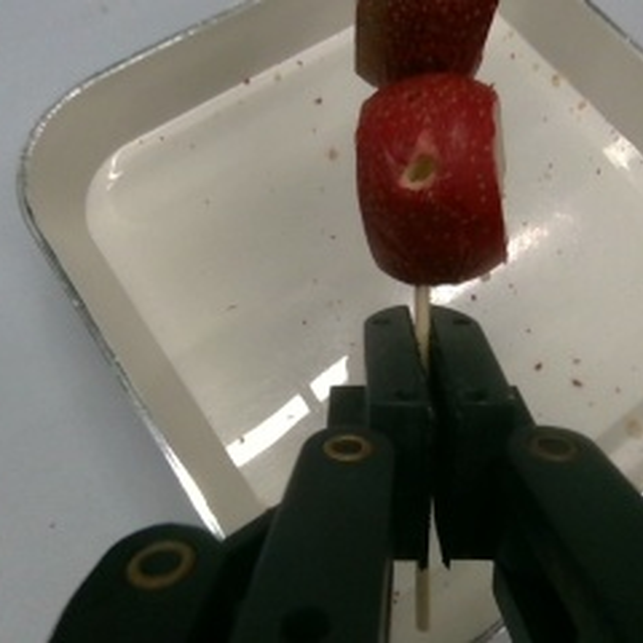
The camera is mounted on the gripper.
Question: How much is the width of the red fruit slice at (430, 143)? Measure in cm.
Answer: That'd be about 2.0 cm.

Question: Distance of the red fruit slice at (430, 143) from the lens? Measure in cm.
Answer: Somewhere near 7.6 cm.

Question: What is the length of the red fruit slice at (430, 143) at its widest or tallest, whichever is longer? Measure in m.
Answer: around 0.029 m

